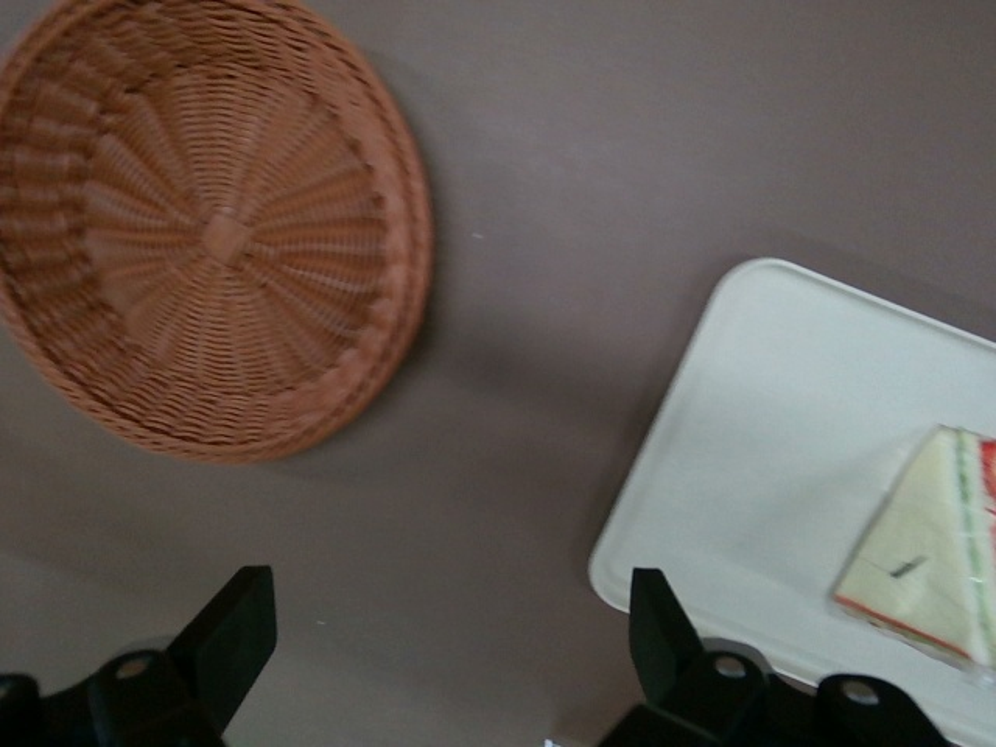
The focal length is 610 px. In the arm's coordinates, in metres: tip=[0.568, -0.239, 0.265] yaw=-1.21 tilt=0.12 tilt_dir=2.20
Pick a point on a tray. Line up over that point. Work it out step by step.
Tray: at (778, 422)
Spot straight below the gripper: (527, 382)
Offset right in the picture ~ 0.168 m
Offset up in the picture ~ -0.025 m
Picture right, in the arm's axes = (cos(yaw), sin(yaw)) = (cos(-1.21), sin(-1.21)) = (0.353, -0.936)
Picture up, in the arm's axes = (-sin(yaw), cos(yaw)) = (0.936, 0.353)
Move = offset right * picture right + offset up * picture up = 0.168 * (0.353, -0.936) + (-0.025) * (0.936, 0.353) = (0.036, -0.166) m
Goal = tip + move = (0.568, -0.239) + (0.036, -0.166) = (0.604, -0.405) m
Distance to move = sqrt(0.036**2 + (-0.166)**2) = 0.170 m
Lined up to begin with (within 0.02 m)? 0.170 >= 0.02, so no
